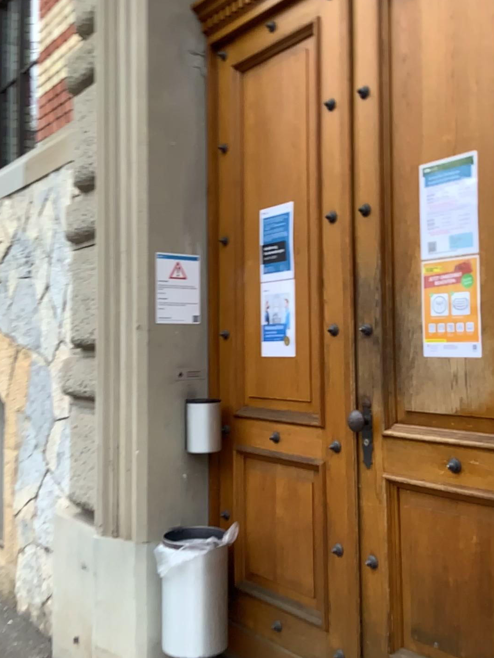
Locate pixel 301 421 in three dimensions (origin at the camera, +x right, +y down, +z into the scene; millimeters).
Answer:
(202, 341, 2741)

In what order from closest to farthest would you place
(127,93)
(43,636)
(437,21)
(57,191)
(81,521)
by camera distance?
(437,21)
(127,93)
(81,521)
(43,636)
(57,191)

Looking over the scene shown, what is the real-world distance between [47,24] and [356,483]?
11.9 feet

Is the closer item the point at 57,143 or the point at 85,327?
the point at 85,327

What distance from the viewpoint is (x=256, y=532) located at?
297 centimetres

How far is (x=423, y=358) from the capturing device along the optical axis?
2.29 m

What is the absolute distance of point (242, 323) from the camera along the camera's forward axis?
9.98 feet

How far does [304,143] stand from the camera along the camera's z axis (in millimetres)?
2712

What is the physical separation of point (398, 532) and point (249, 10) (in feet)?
6.83

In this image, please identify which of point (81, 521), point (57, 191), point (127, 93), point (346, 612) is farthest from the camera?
point (57, 191)

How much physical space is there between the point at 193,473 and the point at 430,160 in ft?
5.39

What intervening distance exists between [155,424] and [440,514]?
1.29 m

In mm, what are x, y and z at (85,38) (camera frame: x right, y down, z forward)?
(-840, -1512, 3798)

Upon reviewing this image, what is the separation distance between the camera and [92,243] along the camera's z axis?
11.3ft

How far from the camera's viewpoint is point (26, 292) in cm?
444

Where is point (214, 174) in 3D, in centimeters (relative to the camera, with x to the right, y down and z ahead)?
(-14, -67, 315)

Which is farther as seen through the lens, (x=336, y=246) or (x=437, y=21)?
(x=336, y=246)

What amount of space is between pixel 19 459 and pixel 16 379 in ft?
1.61

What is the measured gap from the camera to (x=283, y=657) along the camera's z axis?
281 centimetres

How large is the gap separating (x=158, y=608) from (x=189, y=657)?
0.70 ft

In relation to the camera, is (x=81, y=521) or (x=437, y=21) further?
(x=81, y=521)

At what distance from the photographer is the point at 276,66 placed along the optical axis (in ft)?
9.47

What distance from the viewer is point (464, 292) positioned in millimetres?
2142
